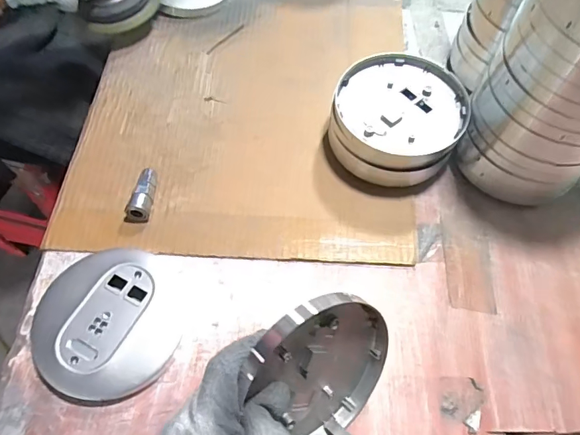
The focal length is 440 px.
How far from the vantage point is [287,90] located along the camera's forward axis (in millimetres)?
538

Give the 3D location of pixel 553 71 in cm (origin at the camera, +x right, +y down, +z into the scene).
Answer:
(21.5, -11.9, 35.9)

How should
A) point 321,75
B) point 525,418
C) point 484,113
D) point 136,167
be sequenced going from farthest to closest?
point 321,75 → point 136,167 → point 484,113 → point 525,418

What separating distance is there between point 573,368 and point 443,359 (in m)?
0.116

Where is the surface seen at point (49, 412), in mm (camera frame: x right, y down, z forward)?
(-204, 166, 377)

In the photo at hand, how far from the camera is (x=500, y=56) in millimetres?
392

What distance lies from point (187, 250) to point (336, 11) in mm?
398

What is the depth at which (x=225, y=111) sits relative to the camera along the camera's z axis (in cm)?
52.5

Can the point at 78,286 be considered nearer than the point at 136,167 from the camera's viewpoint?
Yes

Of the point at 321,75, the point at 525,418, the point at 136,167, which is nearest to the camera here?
the point at 525,418

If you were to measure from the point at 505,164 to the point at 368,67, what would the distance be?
17.8 centimetres

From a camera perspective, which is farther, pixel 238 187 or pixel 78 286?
pixel 238 187

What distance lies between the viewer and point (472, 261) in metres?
0.444

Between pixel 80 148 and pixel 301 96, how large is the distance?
0.859ft

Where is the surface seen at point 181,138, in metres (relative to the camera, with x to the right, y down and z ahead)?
(-0.124, -0.090, 0.505)

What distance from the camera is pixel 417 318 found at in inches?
16.37

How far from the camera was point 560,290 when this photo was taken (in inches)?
16.95

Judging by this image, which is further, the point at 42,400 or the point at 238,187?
the point at 238,187

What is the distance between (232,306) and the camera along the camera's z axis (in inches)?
16.63

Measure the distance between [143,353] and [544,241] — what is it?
0.409 meters

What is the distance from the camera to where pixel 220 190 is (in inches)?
18.95

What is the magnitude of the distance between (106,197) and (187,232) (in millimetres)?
98

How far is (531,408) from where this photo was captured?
0.382m
